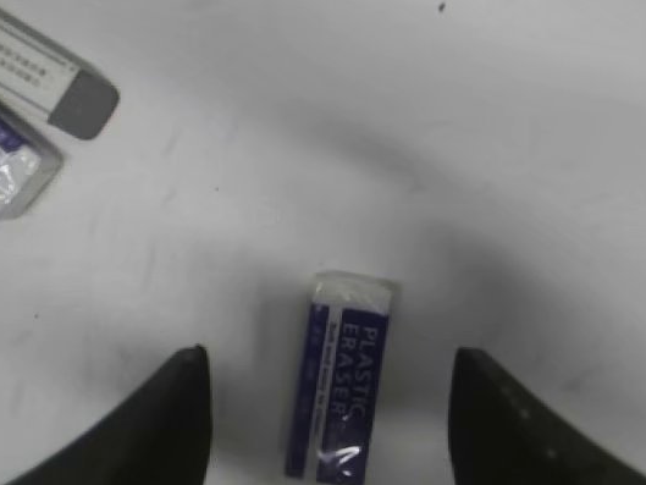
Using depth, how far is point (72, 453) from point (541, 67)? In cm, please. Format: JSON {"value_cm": 13.0}
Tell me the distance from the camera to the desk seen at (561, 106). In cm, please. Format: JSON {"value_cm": 14.8}
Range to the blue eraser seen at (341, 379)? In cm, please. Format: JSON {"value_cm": 14.3}
